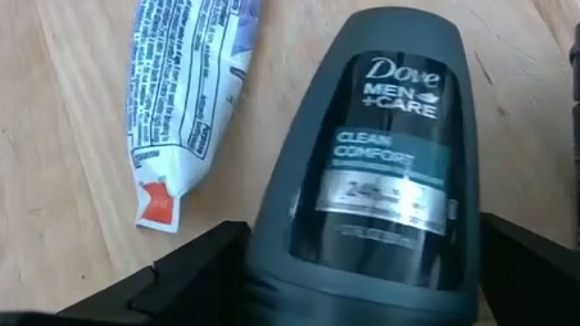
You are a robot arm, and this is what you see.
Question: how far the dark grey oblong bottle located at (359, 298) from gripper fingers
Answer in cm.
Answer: I estimate 3.7 centimeters.

